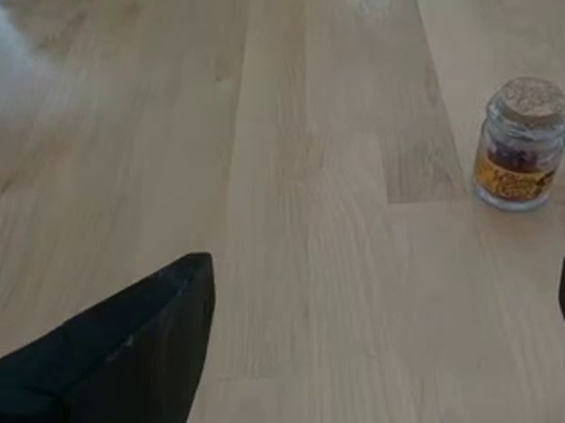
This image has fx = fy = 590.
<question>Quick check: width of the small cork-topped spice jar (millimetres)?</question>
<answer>38 mm</answer>
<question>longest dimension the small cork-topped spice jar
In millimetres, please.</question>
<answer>65 mm</answer>
